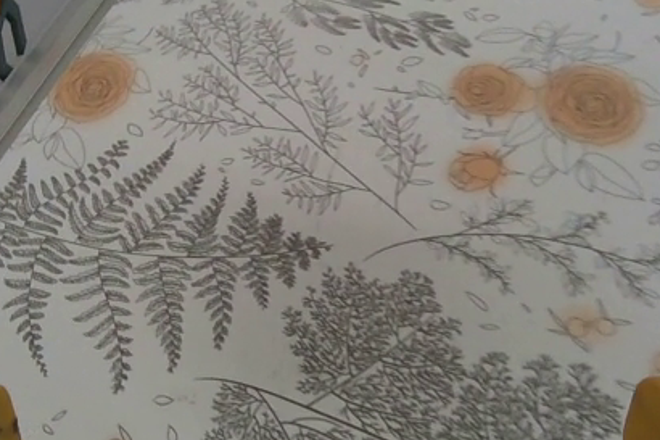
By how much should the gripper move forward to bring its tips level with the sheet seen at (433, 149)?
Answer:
6.5in from the fingertips.
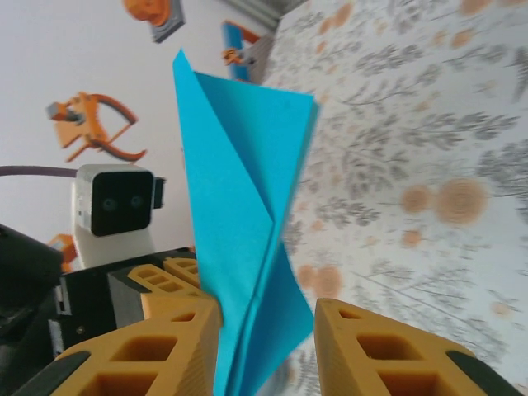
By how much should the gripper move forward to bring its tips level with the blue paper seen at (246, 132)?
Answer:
3.3in from the fingertips.
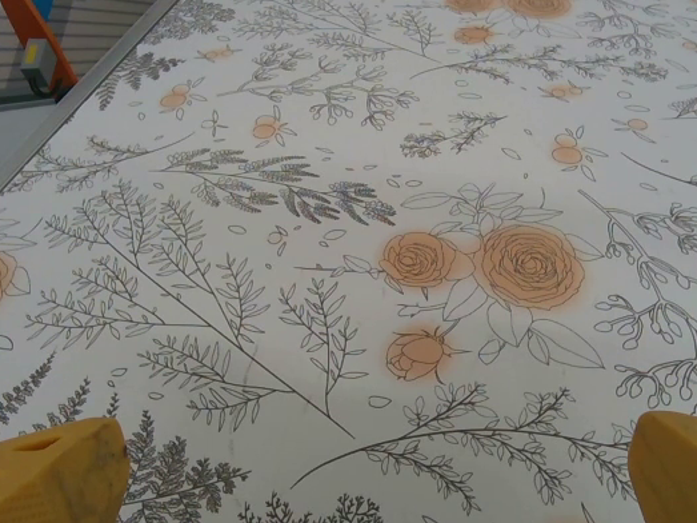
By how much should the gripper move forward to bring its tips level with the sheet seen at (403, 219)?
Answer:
5.0in from the fingertips.
